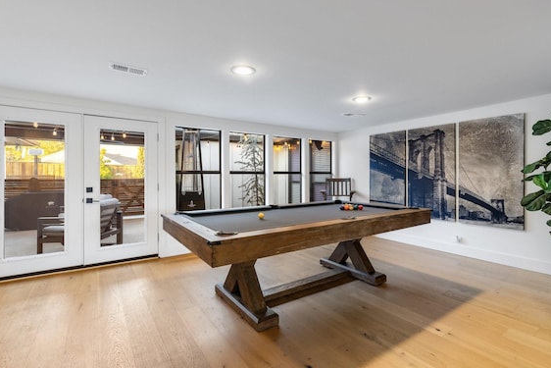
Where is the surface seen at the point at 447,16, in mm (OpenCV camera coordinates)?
(1108, -1077, 1718)

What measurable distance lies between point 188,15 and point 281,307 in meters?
2.54

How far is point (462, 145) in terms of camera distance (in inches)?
166

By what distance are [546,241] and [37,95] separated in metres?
6.63

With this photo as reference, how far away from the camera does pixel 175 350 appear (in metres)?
2.10

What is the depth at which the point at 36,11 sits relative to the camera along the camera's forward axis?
177cm

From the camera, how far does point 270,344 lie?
2147 millimetres

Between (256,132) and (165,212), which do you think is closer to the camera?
(165,212)

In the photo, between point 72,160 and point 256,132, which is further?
point 256,132

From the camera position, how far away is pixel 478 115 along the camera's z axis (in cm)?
401

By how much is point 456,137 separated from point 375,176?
1.62 m

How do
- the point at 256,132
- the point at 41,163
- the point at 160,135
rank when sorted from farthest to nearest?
the point at 256,132, the point at 160,135, the point at 41,163

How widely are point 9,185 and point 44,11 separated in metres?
2.69

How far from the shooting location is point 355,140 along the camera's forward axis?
6.06 metres

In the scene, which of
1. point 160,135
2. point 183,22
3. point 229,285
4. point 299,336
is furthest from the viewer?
point 160,135

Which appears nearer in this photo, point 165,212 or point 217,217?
point 217,217

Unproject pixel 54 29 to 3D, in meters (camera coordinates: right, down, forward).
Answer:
(-1.53, -1.07, 1.99)

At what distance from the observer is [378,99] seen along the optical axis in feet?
12.0

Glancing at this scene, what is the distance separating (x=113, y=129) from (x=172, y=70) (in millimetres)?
1862

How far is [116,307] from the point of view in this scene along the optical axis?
9.10ft

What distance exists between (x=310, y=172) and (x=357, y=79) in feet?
11.4

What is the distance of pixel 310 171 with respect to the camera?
631cm

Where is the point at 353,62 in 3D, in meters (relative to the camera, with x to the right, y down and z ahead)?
(0.71, -1.10, 2.47)
